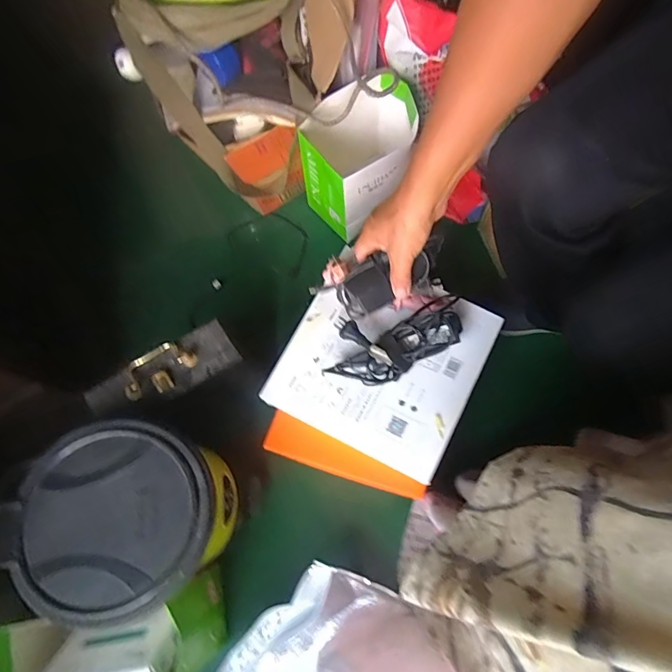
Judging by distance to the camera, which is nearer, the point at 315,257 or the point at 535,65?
the point at 535,65

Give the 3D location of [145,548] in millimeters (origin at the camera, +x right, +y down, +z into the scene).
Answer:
(-211, 245, 509)

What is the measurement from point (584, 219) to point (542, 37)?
0.603 feet

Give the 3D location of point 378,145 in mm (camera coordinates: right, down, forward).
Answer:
(99, -398, 930)

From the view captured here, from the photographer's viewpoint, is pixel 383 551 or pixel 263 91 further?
pixel 263 91

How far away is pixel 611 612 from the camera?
0.210 meters

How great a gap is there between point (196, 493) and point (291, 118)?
1.937 ft

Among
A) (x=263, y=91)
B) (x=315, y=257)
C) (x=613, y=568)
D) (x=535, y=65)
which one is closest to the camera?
(x=613, y=568)

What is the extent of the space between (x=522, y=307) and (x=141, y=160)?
0.806 metres

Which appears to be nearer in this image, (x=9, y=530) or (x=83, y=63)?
(x=9, y=530)

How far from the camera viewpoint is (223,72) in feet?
2.404

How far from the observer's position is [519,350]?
77.3cm

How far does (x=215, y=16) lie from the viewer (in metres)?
0.665

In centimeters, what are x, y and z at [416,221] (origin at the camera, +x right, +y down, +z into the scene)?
(9.2, -12.2, 46.6)

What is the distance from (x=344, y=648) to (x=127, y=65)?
0.906 m

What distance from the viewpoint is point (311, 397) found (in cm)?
63.2

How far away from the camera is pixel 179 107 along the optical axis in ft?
2.541

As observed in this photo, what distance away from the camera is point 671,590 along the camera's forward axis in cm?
19.5

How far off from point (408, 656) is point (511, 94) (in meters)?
0.658

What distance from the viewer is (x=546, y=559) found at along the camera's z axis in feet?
0.845

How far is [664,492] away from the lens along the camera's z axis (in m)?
0.230

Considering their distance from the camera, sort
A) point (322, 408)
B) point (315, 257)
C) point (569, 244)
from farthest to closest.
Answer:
point (315, 257) → point (322, 408) → point (569, 244)

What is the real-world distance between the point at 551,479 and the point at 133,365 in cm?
55.2
